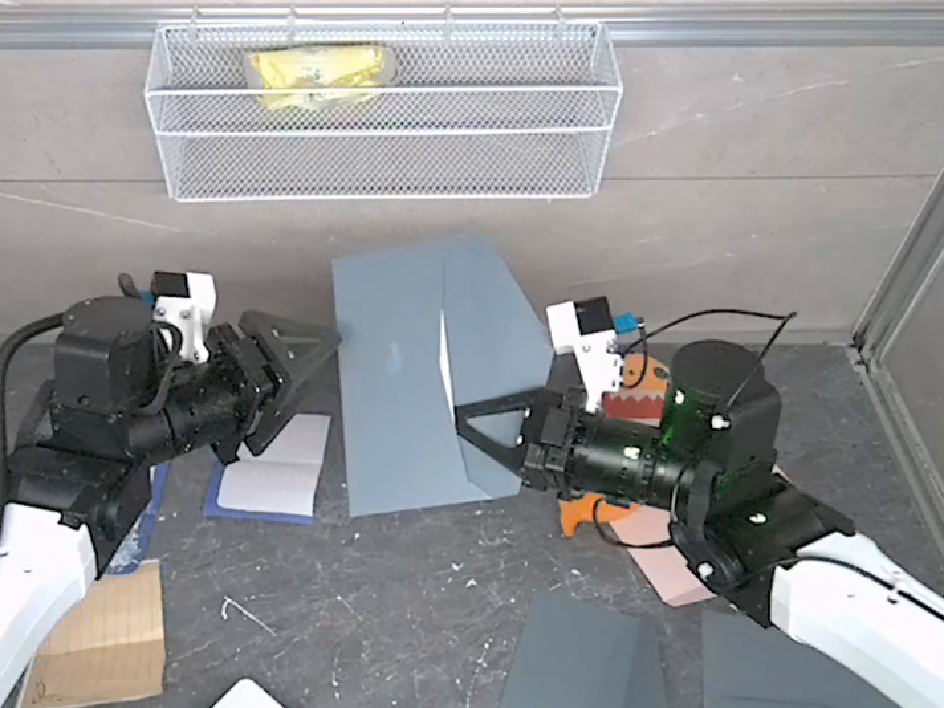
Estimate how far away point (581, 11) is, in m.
0.932
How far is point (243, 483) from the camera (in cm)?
106.7
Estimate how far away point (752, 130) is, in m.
1.042
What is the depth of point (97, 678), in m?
0.924
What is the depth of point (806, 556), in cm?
57.8
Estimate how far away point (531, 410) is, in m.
0.704
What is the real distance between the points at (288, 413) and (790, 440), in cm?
67.0
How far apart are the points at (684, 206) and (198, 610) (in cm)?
70.4
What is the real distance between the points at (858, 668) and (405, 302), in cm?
41.1
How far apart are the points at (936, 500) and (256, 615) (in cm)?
80.8
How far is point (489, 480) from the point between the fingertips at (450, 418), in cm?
6.0
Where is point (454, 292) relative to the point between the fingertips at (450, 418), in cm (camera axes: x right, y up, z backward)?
0.5, 10.0, -2.1
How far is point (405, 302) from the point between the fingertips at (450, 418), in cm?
10.4
